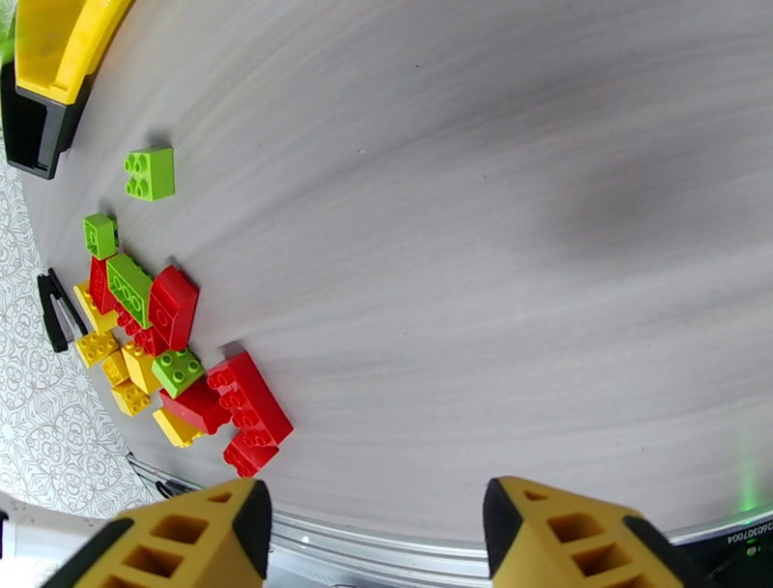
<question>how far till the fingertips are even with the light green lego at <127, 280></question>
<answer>Still 0.189 m.</answer>
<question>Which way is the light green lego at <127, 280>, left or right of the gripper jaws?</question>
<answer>Pretty sure it's left.</answer>
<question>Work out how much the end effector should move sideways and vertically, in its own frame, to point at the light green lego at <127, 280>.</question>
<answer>Shift 0.202 m to the left and 0.026 m down.</answer>
